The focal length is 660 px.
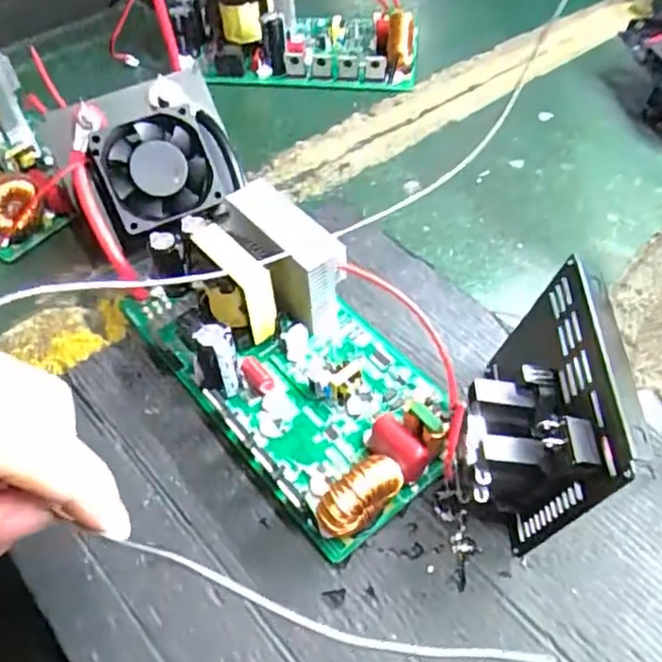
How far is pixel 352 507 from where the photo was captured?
0.851 ft

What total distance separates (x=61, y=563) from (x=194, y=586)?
0.193ft

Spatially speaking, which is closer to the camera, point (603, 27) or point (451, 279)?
point (451, 279)

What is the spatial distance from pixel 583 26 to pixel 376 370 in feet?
1.233

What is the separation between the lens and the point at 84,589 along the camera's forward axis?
276 millimetres

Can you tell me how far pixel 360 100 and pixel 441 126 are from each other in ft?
0.213

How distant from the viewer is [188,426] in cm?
32.0

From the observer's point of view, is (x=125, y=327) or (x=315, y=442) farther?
(x=125, y=327)

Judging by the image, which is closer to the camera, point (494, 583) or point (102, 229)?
point (494, 583)

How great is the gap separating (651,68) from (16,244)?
1.408 feet

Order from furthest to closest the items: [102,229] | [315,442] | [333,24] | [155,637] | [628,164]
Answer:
[333,24] > [628,164] > [102,229] > [315,442] > [155,637]

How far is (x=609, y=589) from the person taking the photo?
272 mm

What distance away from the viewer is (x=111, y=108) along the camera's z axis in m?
0.390

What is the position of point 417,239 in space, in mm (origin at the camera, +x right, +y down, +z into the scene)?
(52, -54, 391)

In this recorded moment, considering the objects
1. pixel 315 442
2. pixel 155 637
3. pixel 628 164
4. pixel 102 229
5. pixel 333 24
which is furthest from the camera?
pixel 333 24

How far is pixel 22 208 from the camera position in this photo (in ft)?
1.272

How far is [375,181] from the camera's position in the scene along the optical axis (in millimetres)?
427

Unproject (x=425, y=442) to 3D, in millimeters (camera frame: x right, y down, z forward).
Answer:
(41, 49, 287)

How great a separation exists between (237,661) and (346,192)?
0.278m

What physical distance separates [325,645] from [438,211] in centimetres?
25.3

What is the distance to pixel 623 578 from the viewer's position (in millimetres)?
274

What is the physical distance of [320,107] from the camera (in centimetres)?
48.9

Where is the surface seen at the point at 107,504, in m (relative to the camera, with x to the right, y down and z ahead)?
(-0.065, 0.050, 0.190)
